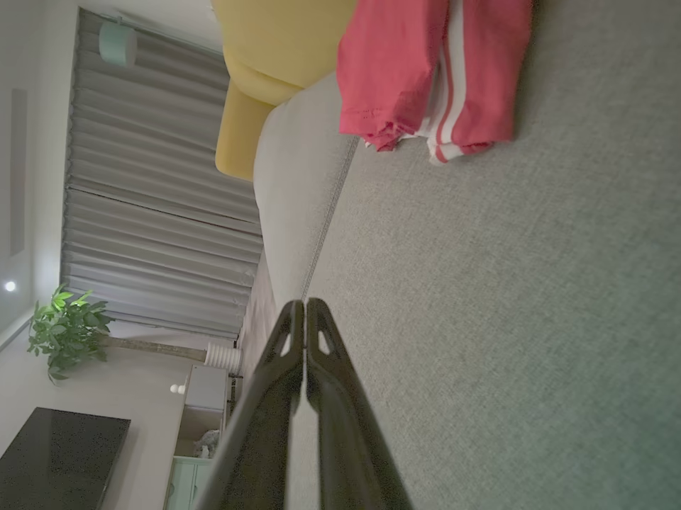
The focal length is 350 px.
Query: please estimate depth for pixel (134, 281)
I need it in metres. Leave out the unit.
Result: 3.64
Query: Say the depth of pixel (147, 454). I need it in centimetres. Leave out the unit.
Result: 234
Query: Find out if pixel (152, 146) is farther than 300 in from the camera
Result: no
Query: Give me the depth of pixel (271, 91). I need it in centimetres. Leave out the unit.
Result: 177
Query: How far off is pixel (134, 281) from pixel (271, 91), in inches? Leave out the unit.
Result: 115
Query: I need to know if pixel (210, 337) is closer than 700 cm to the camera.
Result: yes
